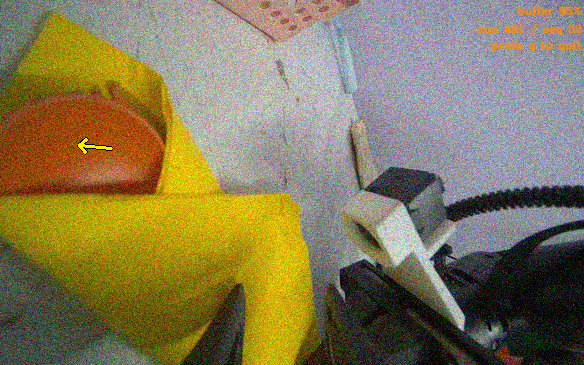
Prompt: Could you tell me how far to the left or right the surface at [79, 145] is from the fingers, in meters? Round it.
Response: Left 0.06 m.

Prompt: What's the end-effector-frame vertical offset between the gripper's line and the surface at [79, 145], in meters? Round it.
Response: Up 0.07 m.

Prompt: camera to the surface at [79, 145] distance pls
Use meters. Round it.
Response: Approx. 0.06 m.

